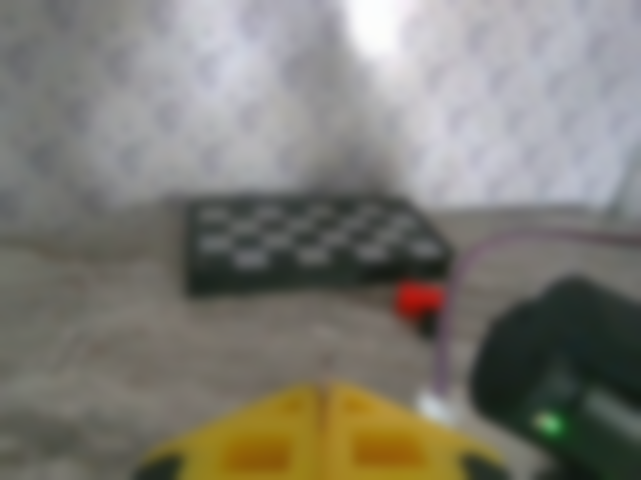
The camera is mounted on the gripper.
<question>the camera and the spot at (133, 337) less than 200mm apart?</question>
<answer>no</answer>
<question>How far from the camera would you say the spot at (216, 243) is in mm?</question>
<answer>Looks like 575mm.</answer>
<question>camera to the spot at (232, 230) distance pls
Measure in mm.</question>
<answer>Looks like 605mm.</answer>
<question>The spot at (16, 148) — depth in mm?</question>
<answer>The camera is 594mm from the spot at (16, 148).</answer>
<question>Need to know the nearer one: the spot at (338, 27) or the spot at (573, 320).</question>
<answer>The spot at (573, 320) is in front.</answer>
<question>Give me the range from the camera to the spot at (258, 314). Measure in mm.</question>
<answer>The spot at (258, 314) sits about 523mm away.</answer>
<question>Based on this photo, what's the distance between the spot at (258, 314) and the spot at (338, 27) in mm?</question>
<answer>Looks like 416mm.</answer>
